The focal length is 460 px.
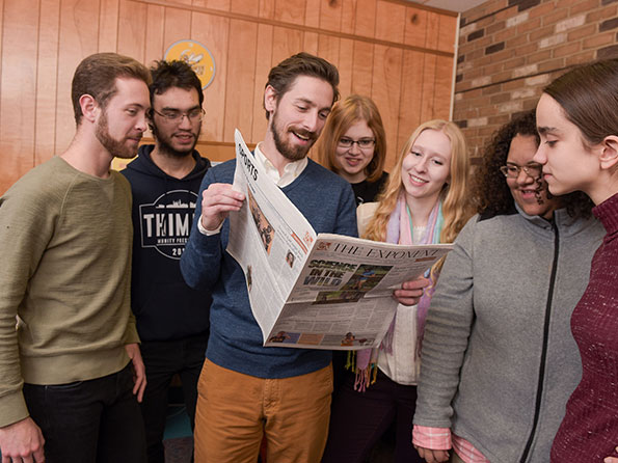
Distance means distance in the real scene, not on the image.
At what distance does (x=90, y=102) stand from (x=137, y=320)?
33.7 inches

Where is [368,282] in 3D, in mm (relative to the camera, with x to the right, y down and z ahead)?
(150, 130, 1168)

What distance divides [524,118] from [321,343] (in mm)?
874

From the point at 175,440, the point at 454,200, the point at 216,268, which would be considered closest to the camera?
the point at 216,268

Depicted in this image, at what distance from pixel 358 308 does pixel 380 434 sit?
25.5 inches

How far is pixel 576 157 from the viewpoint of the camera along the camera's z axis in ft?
2.89

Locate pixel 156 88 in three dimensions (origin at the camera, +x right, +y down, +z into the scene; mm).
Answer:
(-657, -616, 2021)

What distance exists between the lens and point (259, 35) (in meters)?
3.46

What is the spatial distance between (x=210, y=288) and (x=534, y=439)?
1.01 meters

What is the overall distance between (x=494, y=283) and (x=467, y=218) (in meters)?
0.54

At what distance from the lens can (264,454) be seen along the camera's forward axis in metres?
2.17

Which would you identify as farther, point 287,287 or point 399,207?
point 399,207

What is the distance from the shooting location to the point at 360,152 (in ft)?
7.26

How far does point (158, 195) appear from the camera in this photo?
1.91 metres

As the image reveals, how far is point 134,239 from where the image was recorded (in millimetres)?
1857

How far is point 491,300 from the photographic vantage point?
4.04 feet

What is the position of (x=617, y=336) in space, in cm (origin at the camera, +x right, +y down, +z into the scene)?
(55, 19, 80)

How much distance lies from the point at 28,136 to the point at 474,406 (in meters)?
3.07

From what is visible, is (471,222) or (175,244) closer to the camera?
(471,222)

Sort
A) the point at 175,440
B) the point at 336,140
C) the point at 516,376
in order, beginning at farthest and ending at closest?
the point at 175,440
the point at 336,140
the point at 516,376

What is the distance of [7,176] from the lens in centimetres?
302

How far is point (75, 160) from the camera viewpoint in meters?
1.46
